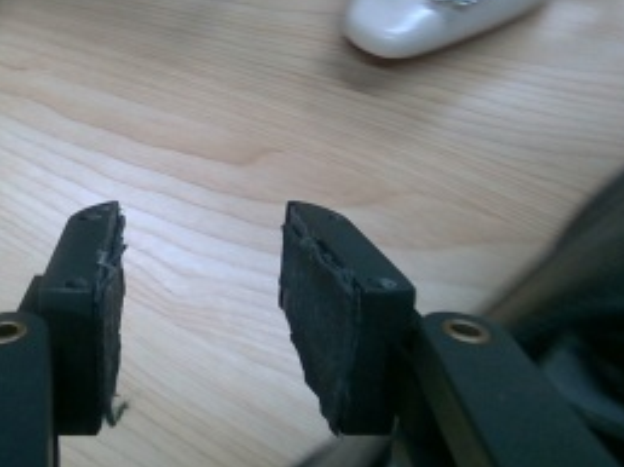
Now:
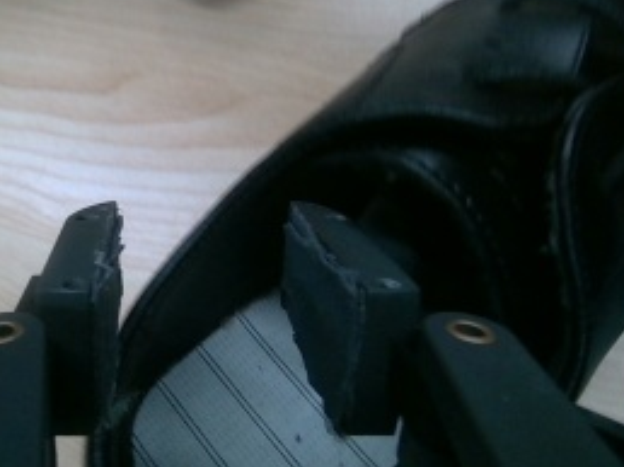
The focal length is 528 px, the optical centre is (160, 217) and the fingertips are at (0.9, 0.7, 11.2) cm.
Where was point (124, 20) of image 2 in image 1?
[266, 91]
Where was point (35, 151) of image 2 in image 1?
[159, 215]
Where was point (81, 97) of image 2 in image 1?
[213, 166]
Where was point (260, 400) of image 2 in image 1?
out of view
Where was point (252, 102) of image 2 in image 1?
[403, 200]
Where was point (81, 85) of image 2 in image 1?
[214, 153]
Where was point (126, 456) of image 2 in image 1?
out of view
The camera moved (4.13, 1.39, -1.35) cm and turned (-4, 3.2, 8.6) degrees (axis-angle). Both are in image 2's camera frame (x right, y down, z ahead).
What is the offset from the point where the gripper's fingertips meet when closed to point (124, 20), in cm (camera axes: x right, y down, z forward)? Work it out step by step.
In image 1: (266, 91)
Lens distortion: small
Without the rotation = (266, 91) rotated by (4, -3.2, -8.6) degrees = (215, 40)
Shift in x = 215 - 124 = 91 px
Pixels from centre = 215 - 160 = 55 px
Depth = (focal length * move right - pixels from centre * move ahead) / shift = (528 * 4.13 - 55 * (-1.35)) / 91 = (2180.64 - (-74.25)) / 91 = 2254.89 / 91 = 24.8 cm
Right of the camera = (x - centre x) * depth / focal length = (124 - 160) * 24.8 / 528 = -1.7 cm
Down from the camera = (y - centre y) * depth / focal length = (20 - 217) * 24.8 / 528 = -9.3 cm
From the fingertips = (right, down, depth) - fingertips = (-1.7, -9.3, 24.8) - (0.9, 0.7, 11.2) = (-2.6, -10.0, 13.6) cm
Between the fingers? no
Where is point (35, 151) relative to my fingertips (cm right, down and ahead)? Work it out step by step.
In image 1: (159, 215)
Lens distortion: small
Without the rotation = (159, 215) rotated by (4, -3.2, -8.6) degrees = (126, 181)
Shift in x = 126 - 35 = 91 px
Pixels from centre = 126 - 160 = -34 px
Depth = (focal length * move right - pixels from centre * move ahead) / shift = (528 * 4.13 - (-34) * (-1.35)) / 91 = (2180.64 - 45.9) / 91 = 2134.74 / 91 = 23.5 cm
Right of the camera = (x - centre x) * depth / focal length = (35 - 160) * 23.5 / 528 = -5.6 cm
Down from the camera = (y - centre y) * depth / focal length = (151 - 217) * 23.5 / 528 = -2.9 cm
From the fingertips = (right, down, depth) - fingertips = (-5.6, -2.9, 23.5) - (0.9, 0.7, 11.2) = (-6.5, -3.6, 12.3) cm
Between the fingers? no
